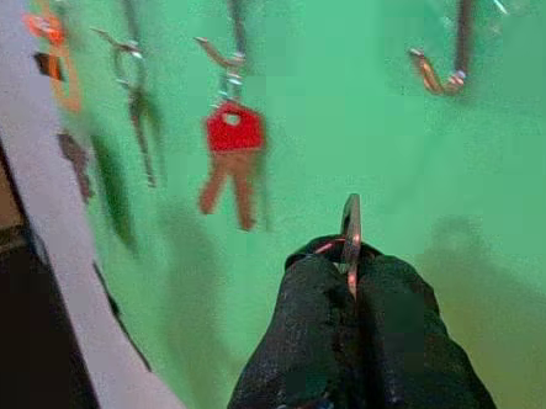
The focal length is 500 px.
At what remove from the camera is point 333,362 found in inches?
2.52

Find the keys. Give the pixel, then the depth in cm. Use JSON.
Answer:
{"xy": [351, 221], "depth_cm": 10.6}

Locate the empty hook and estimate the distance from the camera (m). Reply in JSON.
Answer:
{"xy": [461, 37], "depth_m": 0.110}

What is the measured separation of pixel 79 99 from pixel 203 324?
177 mm

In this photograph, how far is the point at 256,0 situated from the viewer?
16.5 centimetres

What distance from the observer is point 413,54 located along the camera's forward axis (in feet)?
0.40

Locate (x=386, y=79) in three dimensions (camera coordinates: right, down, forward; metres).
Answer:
(0.029, -0.032, 0.129)

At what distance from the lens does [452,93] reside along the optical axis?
0.12 meters

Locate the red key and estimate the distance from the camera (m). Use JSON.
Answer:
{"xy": [231, 160], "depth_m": 0.192}

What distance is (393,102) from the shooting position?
130mm

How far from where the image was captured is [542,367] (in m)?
0.12

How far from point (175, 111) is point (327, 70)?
0.11m

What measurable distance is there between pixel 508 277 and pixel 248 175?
105 mm

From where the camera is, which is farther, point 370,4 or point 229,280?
point 229,280

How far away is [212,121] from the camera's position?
185 mm

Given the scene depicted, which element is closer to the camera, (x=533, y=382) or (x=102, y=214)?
(x=533, y=382)

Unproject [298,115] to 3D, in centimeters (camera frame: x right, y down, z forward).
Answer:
(0.9, -2.9, 16.4)

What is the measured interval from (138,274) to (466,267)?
0.28 m

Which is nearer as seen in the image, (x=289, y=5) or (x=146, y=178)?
(x=289, y=5)

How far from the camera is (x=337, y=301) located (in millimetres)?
77
